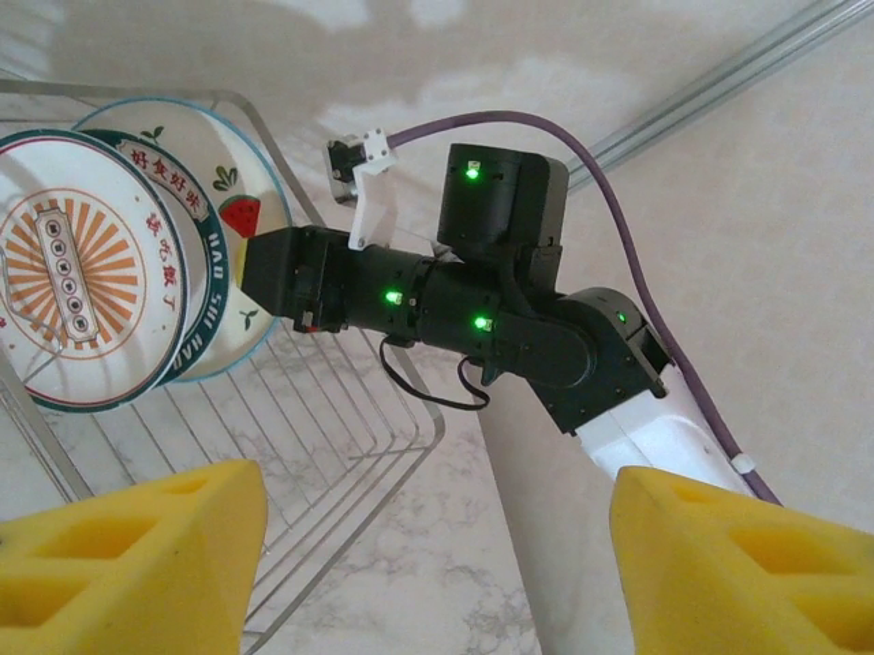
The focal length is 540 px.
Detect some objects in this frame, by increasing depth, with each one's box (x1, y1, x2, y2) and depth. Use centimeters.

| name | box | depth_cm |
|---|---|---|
| strawberry plate | [75, 98, 291, 381] | 38.1 |
| metal wire dish rack | [0, 79, 445, 654] | 58.7 |

